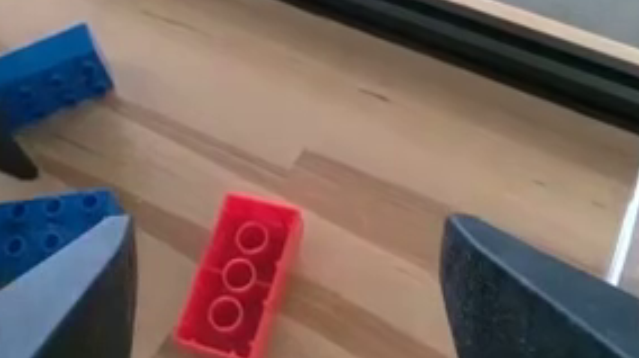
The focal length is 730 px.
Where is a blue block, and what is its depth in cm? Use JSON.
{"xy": [41, 77], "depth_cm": 34.9}
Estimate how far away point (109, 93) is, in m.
0.371
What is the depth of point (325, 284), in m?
0.301
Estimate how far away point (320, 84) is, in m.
0.353
